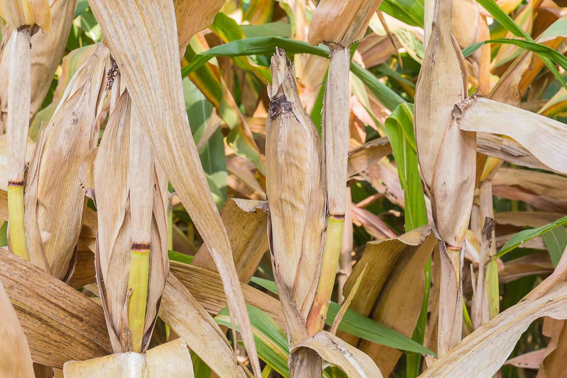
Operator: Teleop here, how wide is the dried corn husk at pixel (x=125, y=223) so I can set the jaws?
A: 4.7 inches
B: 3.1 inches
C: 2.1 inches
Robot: C
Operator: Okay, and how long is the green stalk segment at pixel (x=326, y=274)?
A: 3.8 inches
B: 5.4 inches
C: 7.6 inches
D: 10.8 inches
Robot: A
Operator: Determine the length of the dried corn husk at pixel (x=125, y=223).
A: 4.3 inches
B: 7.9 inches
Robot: B
